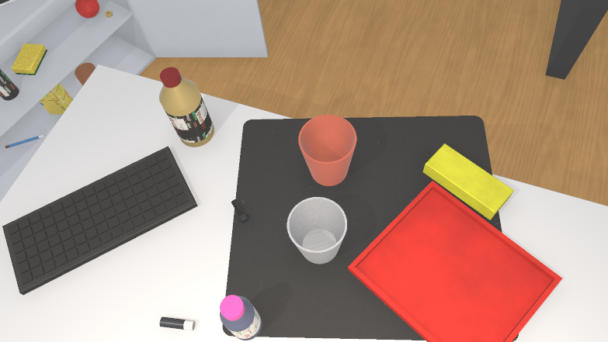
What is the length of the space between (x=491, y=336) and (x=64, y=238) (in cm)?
66.8

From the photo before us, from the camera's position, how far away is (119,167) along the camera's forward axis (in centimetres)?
86.8

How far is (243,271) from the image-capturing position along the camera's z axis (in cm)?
76.1

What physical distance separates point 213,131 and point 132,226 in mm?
220

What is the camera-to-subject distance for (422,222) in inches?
30.52

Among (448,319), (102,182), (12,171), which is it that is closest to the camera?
(448,319)

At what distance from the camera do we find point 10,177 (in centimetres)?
158.7

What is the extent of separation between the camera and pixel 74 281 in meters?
0.773

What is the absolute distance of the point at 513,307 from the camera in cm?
70.4

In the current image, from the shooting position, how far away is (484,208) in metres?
0.760

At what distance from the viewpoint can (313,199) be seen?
71.5 cm

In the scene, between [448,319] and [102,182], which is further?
[102,182]

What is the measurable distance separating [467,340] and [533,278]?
0.137 metres

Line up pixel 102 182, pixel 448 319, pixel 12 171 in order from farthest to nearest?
1. pixel 12 171
2. pixel 102 182
3. pixel 448 319

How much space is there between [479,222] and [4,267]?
76.0cm

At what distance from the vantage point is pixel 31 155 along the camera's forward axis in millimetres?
1623

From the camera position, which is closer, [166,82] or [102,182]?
[166,82]

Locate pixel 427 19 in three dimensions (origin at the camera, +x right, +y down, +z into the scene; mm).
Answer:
(447, -551, 1802)

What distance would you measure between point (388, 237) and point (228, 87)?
1.101 metres

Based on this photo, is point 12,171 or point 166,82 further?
point 12,171

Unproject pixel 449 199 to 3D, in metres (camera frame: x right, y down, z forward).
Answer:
(0.230, 0.045, 0.783)

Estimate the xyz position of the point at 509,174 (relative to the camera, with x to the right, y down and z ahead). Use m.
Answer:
(0.614, 0.012, 1.481)

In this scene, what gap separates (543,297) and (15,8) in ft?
4.684
